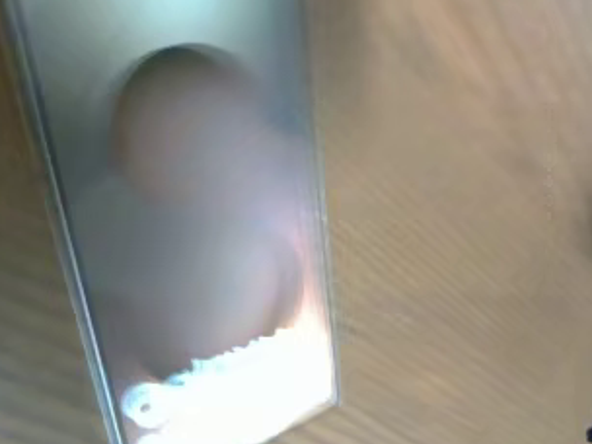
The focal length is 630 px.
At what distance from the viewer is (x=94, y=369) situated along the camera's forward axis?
0.604ft

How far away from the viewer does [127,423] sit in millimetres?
194

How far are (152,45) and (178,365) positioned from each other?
0.095 metres

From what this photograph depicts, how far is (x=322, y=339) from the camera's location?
0.727ft

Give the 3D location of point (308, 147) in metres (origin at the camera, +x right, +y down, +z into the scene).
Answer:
(0.004, -0.023, 0.197)

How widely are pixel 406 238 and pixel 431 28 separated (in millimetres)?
79

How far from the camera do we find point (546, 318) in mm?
322

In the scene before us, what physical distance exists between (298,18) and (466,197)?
0.110m

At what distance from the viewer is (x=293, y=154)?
19.5 centimetres

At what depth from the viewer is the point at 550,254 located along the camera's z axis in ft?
1.011

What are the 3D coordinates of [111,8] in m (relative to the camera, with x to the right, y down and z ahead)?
(-0.045, -0.052, 0.153)

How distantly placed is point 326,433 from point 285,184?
0.354 feet

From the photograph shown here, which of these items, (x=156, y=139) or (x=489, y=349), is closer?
(x=156, y=139)

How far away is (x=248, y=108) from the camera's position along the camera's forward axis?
0.182m

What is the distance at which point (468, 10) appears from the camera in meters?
0.235

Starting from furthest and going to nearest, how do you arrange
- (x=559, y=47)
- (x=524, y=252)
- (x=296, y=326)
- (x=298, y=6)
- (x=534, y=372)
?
(x=534, y=372)
(x=524, y=252)
(x=559, y=47)
(x=296, y=326)
(x=298, y=6)

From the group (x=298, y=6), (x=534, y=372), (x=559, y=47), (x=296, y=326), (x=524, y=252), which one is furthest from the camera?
(x=534, y=372)

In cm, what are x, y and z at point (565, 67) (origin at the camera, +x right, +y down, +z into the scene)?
(12.1, -6.9, 28.0)

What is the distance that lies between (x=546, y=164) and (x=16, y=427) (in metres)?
0.238

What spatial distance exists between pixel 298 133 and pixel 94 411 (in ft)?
0.336

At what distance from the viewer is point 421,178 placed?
0.798 feet

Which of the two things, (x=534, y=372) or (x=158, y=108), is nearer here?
(x=158, y=108)

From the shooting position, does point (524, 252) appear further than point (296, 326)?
Yes
